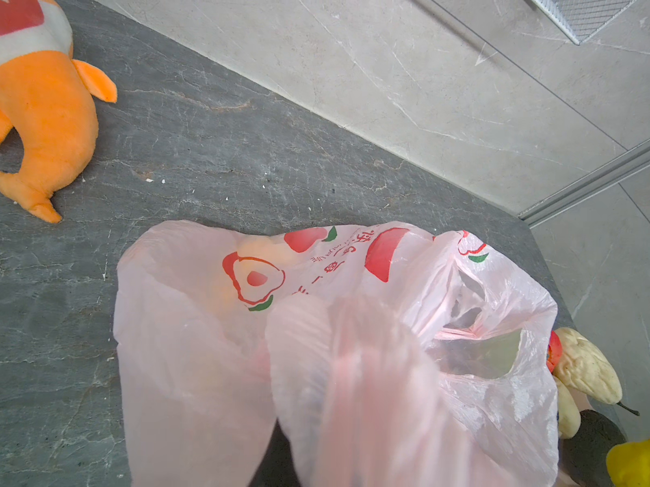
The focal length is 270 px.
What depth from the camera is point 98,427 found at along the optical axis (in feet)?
0.650

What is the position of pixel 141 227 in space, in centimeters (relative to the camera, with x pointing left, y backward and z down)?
(19.1, -27.2, -1.6)

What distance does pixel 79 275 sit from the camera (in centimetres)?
23.0

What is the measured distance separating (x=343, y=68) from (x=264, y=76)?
0.145 meters

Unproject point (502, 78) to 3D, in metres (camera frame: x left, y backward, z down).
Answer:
(-0.323, -0.506, -0.282)

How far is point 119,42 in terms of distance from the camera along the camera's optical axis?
0.368 m

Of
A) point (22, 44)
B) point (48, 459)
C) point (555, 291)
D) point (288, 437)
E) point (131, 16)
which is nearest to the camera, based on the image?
point (288, 437)

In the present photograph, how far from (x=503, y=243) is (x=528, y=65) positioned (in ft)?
1.093

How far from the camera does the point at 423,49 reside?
1.524 ft

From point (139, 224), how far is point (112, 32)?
31.1 centimetres

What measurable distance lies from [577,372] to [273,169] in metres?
0.485

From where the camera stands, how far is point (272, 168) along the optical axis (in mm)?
401

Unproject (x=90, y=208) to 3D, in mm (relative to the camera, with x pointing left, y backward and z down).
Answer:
(233, -257, -32)

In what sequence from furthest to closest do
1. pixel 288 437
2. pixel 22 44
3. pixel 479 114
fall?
pixel 479 114 > pixel 22 44 > pixel 288 437

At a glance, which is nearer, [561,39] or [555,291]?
[561,39]

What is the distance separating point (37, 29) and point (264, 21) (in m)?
0.305

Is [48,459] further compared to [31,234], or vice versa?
[31,234]

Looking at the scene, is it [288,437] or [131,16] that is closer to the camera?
[288,437]

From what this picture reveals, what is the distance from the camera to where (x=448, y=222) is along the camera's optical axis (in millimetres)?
567

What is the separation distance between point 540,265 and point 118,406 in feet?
2.700

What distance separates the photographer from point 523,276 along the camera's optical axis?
24.6 centimetres

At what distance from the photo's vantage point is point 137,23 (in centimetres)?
40.3

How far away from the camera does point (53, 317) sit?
21.1 centimetres
